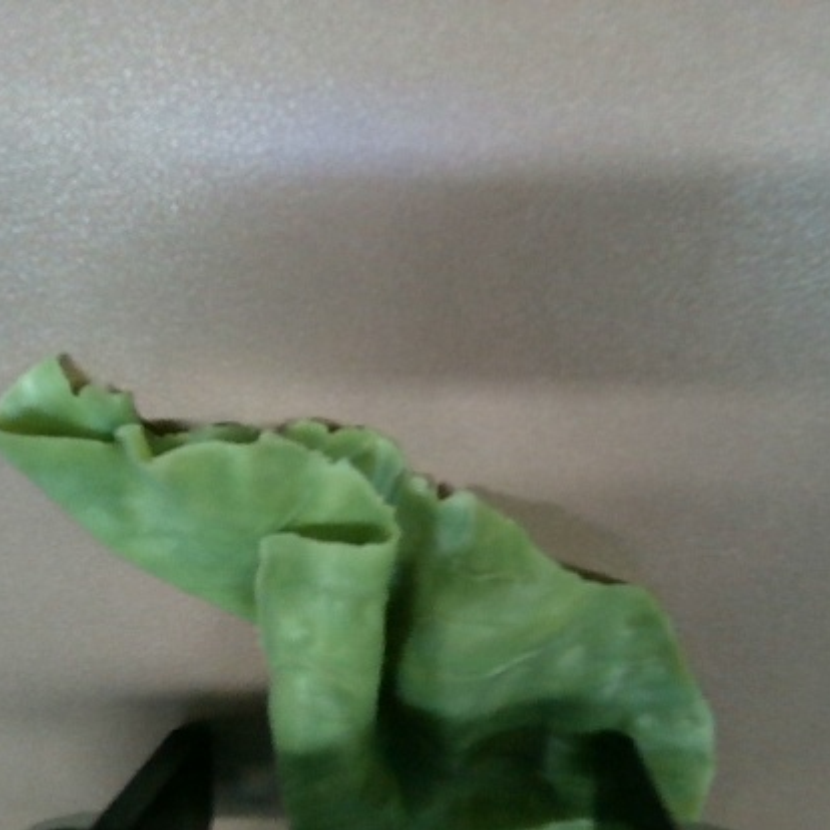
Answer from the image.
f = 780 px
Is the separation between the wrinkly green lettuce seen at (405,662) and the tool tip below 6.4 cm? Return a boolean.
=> True
